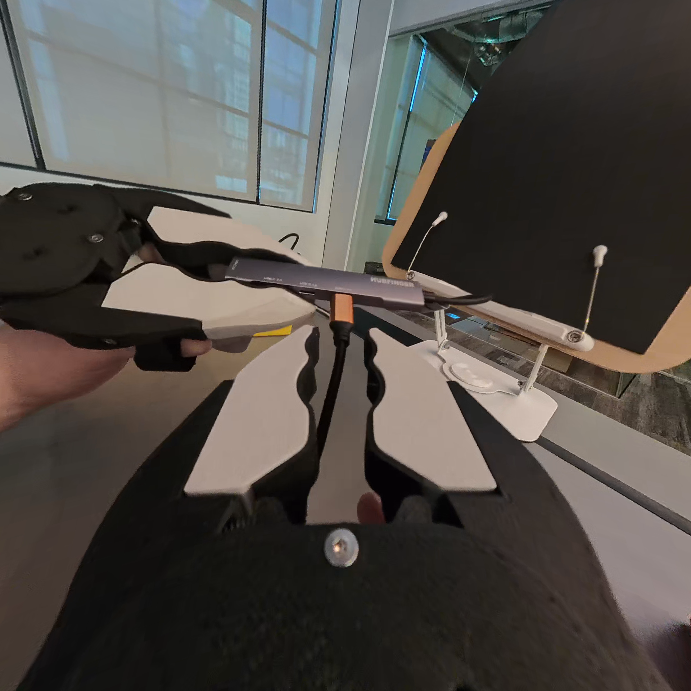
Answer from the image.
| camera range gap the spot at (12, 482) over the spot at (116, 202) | 5.4 cm. |
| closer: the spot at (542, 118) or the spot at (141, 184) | The spot at (542, 118). |
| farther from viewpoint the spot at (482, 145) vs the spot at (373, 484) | The spot at (482, 145). |
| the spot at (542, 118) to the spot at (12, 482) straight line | 60.2 cm. |
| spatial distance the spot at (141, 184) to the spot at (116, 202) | 284.8 cm. |
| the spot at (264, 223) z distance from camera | 302.2 cm. |
